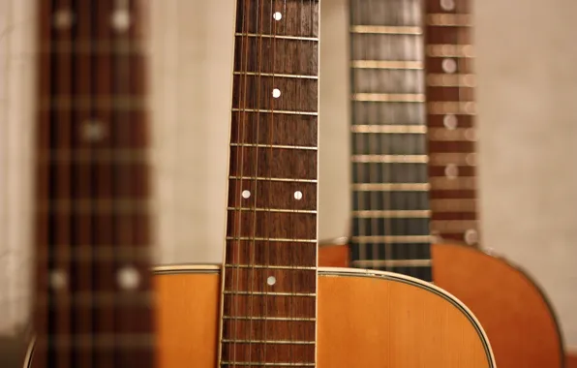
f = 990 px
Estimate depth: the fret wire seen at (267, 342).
23.0 inches
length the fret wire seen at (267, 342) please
2.2 inches
